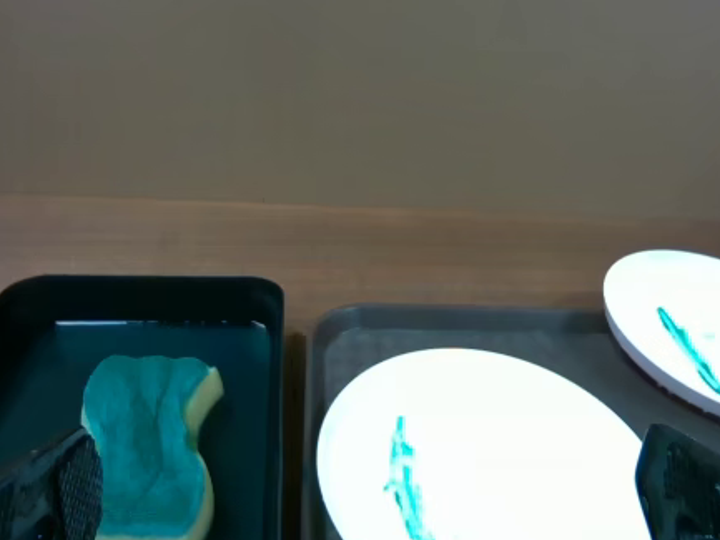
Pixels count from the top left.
[request] What's the camera's distance to the point at 559,326? I need it in millimetres.
[reply] The depth is 429 mm.
[request] What's the depth to the point at 604,366? I need it in millimetres.
[reply] It's roughly 391 mm from the lens.
[request] 240 mm: is the point at 606,382 farther than that from the camera?
[reply] yes
[request] At what distance from the camera does the point at 699,223 appear? I need it in millimetres.
[reply] 652 mm, roughly.
